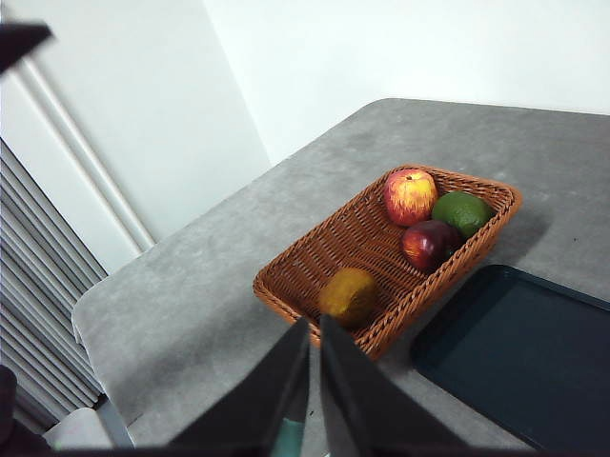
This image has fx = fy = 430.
**What depth would a depth sensor at the camera report for the dark red fruit located at [429, 244] in cm?**
47.2 cm or so.

**What's the z-distance of the red-yellow apple located at [410, 195] from the camera in cm?**
Its depth is about 54.1 cm.

**In terms of distance to the camera, which is greater: the desk located at [192, 305] or the green fruit located at [464, 212]?**
The desk is more distant.

